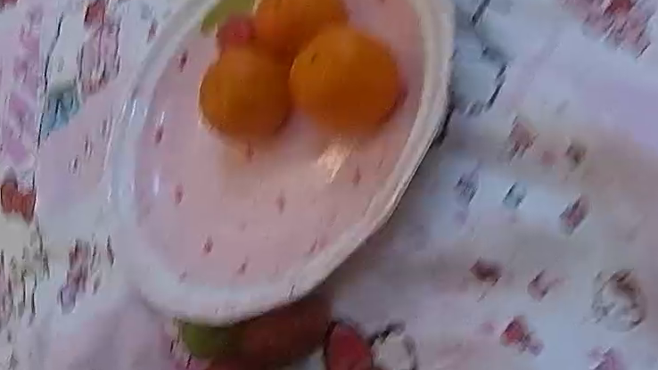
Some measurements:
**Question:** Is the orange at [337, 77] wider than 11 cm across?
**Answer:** No

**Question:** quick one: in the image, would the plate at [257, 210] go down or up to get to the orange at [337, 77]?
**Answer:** Up

